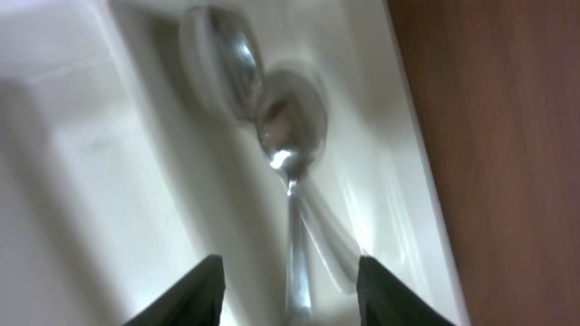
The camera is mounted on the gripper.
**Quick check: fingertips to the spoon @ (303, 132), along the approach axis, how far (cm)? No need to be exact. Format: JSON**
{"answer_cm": 9}

